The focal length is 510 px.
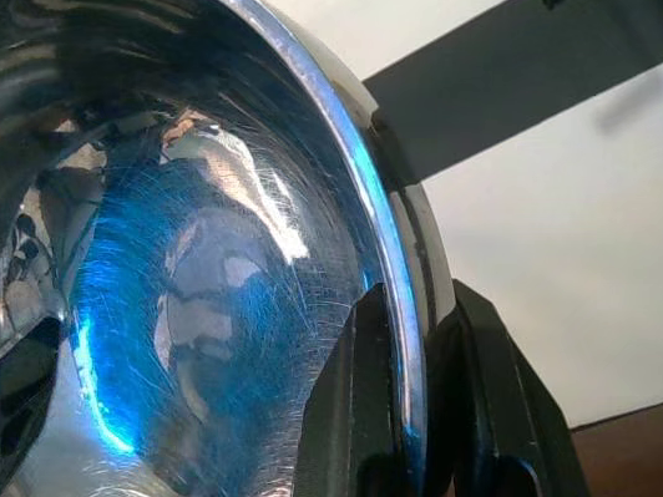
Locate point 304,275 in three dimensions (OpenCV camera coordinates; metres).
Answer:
(-0.006, 0.007, 0.124)

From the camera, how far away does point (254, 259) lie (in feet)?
0.432

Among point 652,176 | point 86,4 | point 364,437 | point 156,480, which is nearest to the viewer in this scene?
point 364,437

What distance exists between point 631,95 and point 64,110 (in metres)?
0.727

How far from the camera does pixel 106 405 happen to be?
166 mm

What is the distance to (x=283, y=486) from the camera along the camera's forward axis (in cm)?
12.7

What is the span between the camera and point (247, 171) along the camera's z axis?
0.130 meters

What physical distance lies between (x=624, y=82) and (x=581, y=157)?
11.3 centimetres

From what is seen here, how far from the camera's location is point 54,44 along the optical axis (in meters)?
0.126

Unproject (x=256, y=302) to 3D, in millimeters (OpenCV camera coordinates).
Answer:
(-19, 14, 133)

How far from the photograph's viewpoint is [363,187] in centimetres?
6.7

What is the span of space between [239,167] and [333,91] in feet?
0.226

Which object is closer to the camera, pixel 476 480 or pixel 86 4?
pixel 476 480

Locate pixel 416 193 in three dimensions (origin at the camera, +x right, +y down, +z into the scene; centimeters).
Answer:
(1.4, -0.9, 7.9)

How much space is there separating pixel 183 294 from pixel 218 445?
4.3cm

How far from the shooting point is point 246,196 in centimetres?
13.2

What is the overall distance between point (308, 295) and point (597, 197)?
702 mm

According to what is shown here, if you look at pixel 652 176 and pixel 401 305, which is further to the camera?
pixel 652 176

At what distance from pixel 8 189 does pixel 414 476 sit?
0.158 meters

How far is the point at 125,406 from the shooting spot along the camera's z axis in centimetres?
16.2

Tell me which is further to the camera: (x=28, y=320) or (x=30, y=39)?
(x=28, y=320)

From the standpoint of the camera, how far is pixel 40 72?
13.8cm

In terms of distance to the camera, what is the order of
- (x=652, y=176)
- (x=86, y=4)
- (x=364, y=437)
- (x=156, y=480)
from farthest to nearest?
(x=652, y=176), (x=156, y=480), (x=86, y=4), (x=364, y=437)
